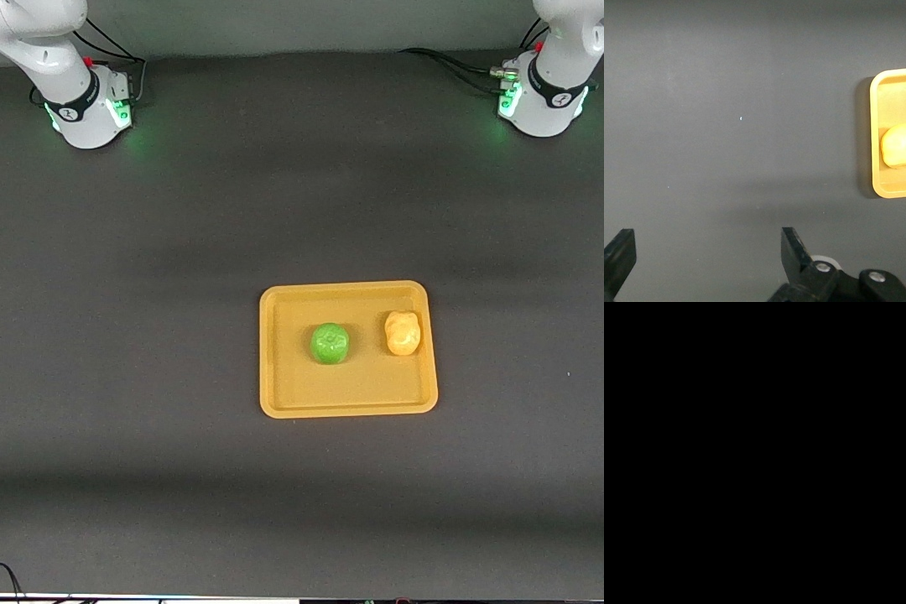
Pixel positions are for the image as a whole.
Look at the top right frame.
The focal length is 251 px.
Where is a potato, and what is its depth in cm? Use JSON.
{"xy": [900, 145], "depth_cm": 48.5}
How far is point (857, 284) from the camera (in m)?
0.100
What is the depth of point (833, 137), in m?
0.536
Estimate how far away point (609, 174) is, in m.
0.547
